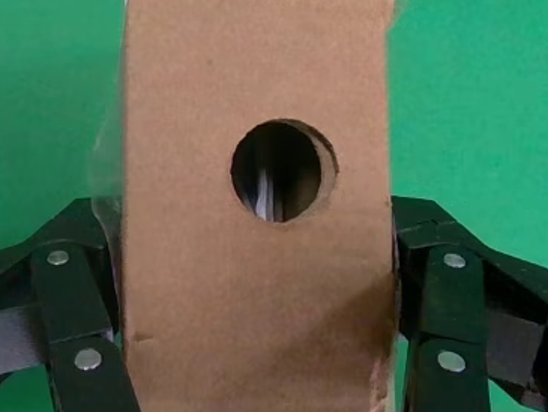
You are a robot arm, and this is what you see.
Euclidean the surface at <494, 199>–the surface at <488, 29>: 103 millimeters
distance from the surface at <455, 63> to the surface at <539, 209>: 98 millimeters
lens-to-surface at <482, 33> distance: 401 millimeters
